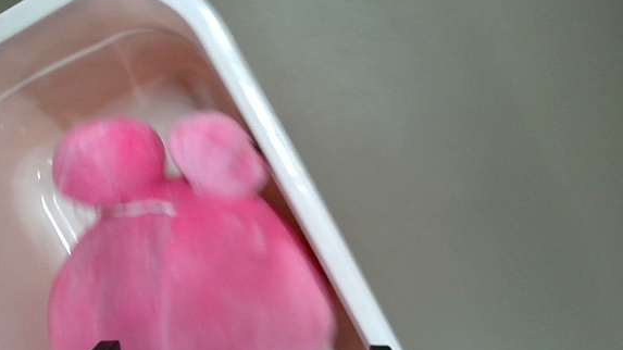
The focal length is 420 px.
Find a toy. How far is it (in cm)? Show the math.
Position in the image: (189, 271)
Edge pixels: (53, 288), (315, 268)
Apparent size = √((315 − 53)² + (288 − 268)²) = 263 px
Real size ≈ 13.6 cm
Distance from the camera = focal length × real size ÷ apparent size = 420 × 13.6 ÷ 263 = 21.7 cm
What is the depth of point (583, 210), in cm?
32.4
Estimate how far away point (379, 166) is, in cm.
32.3
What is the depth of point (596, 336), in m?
0.332
